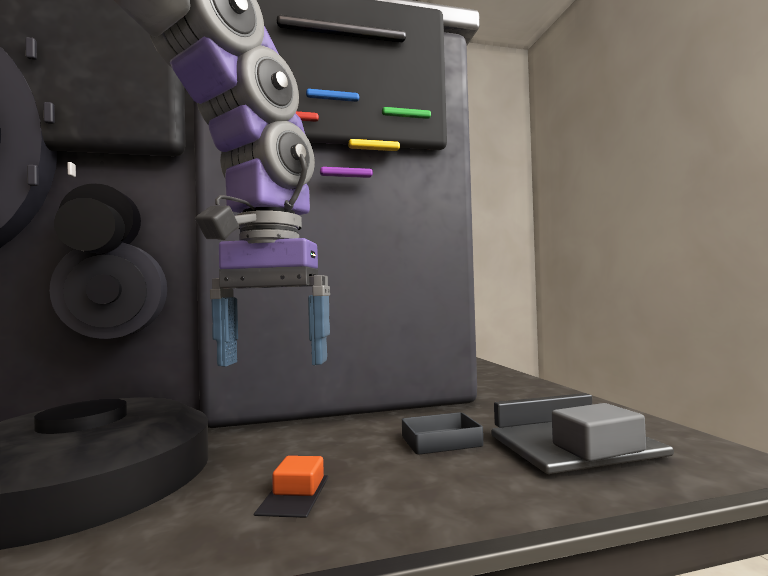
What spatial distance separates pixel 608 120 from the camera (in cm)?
200.3

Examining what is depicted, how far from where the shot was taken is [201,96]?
15.34 inches

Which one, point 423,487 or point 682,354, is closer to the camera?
point 423,487

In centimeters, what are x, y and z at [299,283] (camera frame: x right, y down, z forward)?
(-8.8, -0.5, 40.7)

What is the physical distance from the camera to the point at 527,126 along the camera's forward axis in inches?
104.29

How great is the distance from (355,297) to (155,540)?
43.0 centimetres

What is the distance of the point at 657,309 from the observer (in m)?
1.76

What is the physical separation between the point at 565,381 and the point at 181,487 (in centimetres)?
236.0

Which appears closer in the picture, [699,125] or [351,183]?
[351,183]

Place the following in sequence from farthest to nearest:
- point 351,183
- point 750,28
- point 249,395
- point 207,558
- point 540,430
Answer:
point 750,28, point 351,183, point 249,395, point 540,430, point 207,558

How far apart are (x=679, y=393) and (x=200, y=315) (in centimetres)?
191.2

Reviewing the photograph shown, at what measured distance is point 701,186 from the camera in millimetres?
1557

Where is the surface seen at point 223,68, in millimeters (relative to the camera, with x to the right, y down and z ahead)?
(-147, -201, 358)

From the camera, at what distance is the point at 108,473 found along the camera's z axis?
1.261 ft

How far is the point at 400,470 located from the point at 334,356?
25.3 centimetres

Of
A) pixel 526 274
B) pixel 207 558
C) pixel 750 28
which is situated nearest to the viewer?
pixel 207 558

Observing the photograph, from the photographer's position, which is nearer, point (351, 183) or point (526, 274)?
point (351, 183)

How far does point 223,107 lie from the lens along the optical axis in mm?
394

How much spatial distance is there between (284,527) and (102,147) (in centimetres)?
60.6

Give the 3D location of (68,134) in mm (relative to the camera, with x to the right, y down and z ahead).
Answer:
(-473, -230, 586)

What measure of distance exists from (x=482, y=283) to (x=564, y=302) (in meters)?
0.50

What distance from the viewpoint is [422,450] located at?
52.2 cm

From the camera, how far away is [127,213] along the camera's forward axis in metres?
0.60
